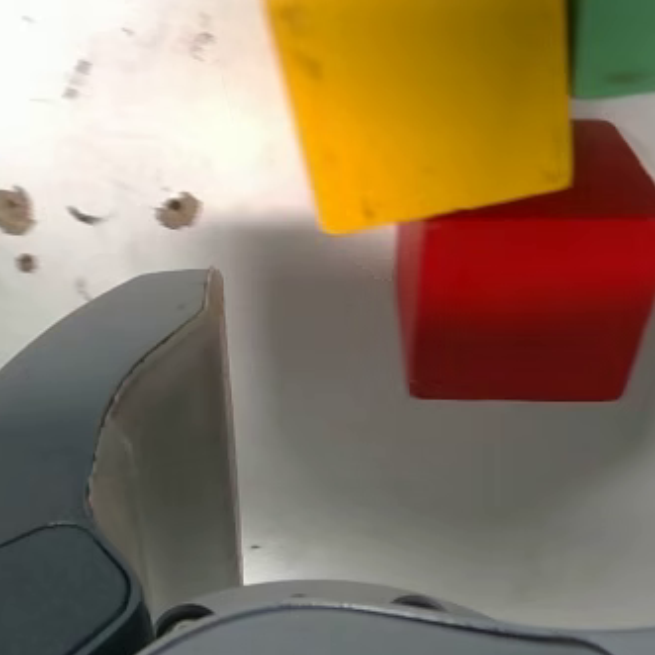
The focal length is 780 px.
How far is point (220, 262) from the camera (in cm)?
18.4
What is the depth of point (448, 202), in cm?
12.1
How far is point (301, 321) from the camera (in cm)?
19.1
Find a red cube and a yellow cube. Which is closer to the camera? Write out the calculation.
Red cube: at (525, 297), depth ≈ 13.2 cm
Yellow cube: at (414, 10), depth ≈ 10.6 cm
Compare the depths: 10.6 < 13.2
Closer: yellow cube
